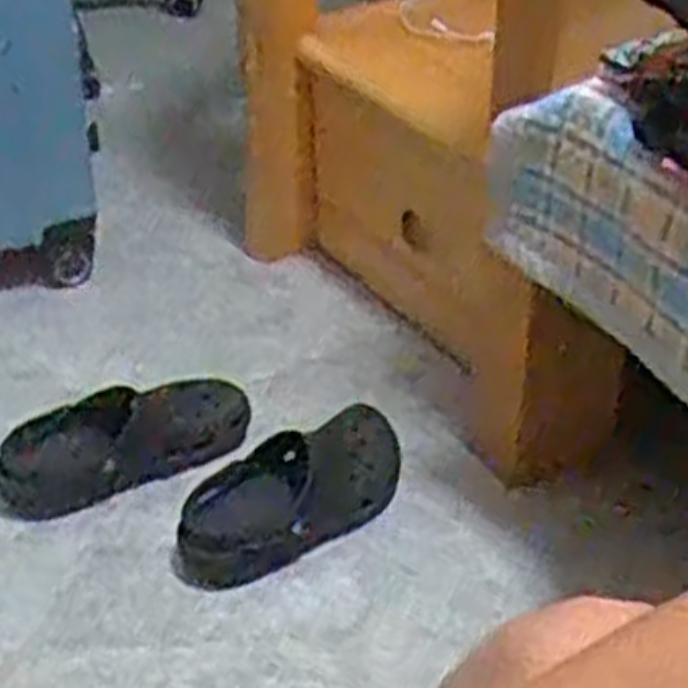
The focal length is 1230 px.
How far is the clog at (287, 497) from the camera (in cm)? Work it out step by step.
Edges: (173, 561), (399, 441)
True size ~ 25.8 cm
Size in pixels = sqrt((399 - 173)**2 + (561 - 441)**2) = 256 px
Depth = focal length * true size / size in pixels = 1230 * 25.8 / 256 = 124.0 cm
